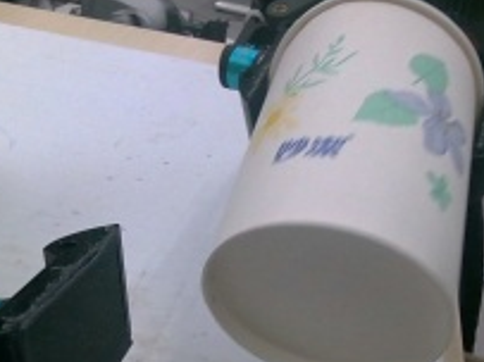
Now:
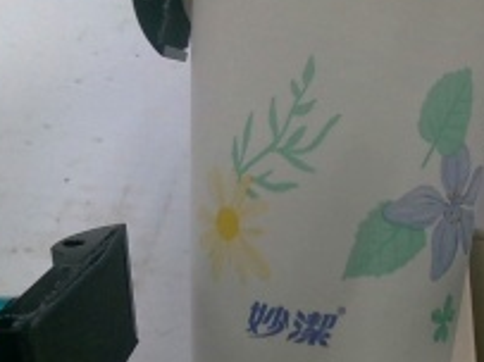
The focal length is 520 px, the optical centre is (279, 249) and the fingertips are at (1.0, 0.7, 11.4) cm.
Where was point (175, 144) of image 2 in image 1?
[193, 239]
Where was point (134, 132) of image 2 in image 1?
[155, 225]
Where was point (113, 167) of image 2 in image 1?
[132, 253]
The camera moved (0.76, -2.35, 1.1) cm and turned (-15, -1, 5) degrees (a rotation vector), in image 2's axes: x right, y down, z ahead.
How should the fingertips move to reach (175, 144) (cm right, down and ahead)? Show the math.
Same point in image 1: (193, 239)
Lens distortion: small
Without the rotation = (193, 239) rotated by (15, 1, -5) degrees = (193, 107)
Disparity in y = 107 - 144 = -37 px
Pixels from centre = 107 - 249 = -142 px
Depth = (focal length * move down - pixels from centre * move ahead) / disparity = (520 * (-2.35) - (-142) * 1.1) / (-37) = (-1222 - (-156.2)) / (-37) = -1065.8 / (-37) = 28.8 cm
Right of the camera = (x - centre x) * depth / focal length = (175 - 279) * 28.8 / 520 = -5.8 cm
Down from the camera = (y - centre y) * depth / focal length = (144 - 249) * 28.8 / 520 = -5.8 cm
From the fingertips = (right, down, depth) - fingertips = (-5.8, -5.8, 28.8) - (1.0, 0.7, 11.4) = (-6.8, -6.5, 17.4) cm
Between the fingers? no
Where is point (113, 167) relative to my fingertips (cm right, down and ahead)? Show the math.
Same point in image 1: (132, 253)
Lens distortion: small
Without the rotation = (132, 253) rotated by (15, 1, -5) degrees = (132, 127)
Disparity in y = 127 - 167 = -40 px
Pixels from centre = 127 - 249 = -122 px
Depth = (focal length * move down - pixels from centre * move ahead) / disparity = (520 * (-2.35) - (-122) * 1.1) / (-40) = (-1222 - (-134.2)) / (-40) = -1087.8 / (-40) = 27.2 cm
Right of the camera = (x - centre x) * depth / focal length = (113 - 279) * 27.2 / 520 = -8.7 cm
Down from the camera = (y - centre y) * depth / focal length = (167 - 249) * 27.2 / 520 = -4.3 cm
From the fingertips = (right, down, depth) - fingertips = (-8.7, -4.3, 27.2) - (1.0, 0.7, 11.4) = (-9.7, -5.0, 15.8) cm
Between the fingers? no
